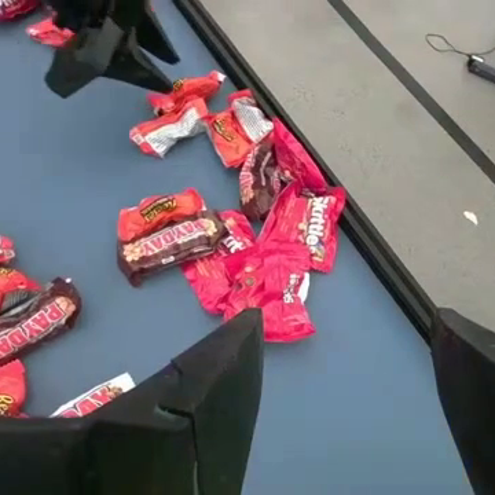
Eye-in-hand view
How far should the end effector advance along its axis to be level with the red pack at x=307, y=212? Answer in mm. ~293 millimeters
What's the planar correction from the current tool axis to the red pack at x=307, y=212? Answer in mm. 12 millimeters left / 54 millimeters down
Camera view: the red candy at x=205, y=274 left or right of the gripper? left
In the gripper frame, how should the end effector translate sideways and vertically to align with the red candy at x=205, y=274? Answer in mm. 97 millimeters left / 94 millimeters down
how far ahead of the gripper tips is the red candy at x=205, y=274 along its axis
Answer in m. ~0.247 meters
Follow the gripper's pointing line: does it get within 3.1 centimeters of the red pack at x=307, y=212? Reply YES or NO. NO
